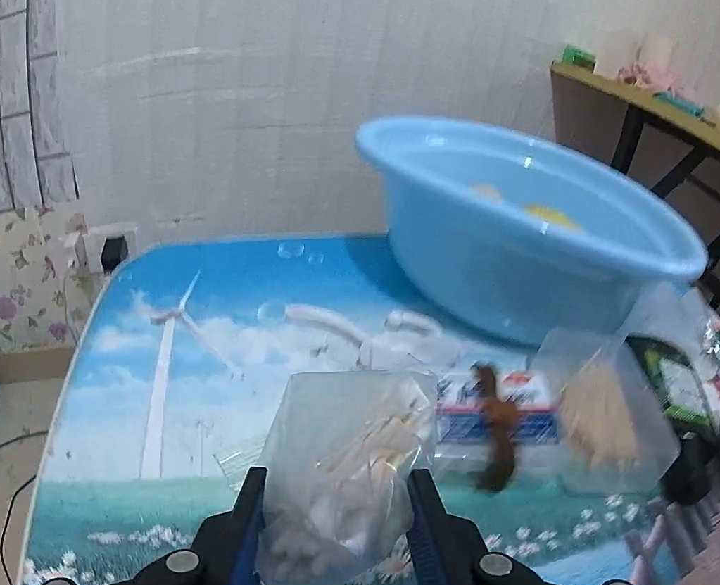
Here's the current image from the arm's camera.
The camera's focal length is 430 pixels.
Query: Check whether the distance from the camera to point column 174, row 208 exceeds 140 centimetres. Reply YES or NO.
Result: NO.
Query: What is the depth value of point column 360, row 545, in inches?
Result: In this image, the depth of point column 360, row 545 is roughly 3.6 inches.
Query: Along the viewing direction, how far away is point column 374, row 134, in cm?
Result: Seen from the camera, point column 374, row 134 lies at a depth of 28.8 centimetres.
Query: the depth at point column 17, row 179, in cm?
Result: Looking through the camera, point column 17, row 179 is about 59.2 centimetres away.
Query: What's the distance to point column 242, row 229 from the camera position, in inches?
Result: The depth of point column 242, row 229 is 31.4 inches.
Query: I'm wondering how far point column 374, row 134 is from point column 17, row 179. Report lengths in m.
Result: The straight-line distance between point column 17, row 179 and point column 374, row 134 is 0.707 metres.
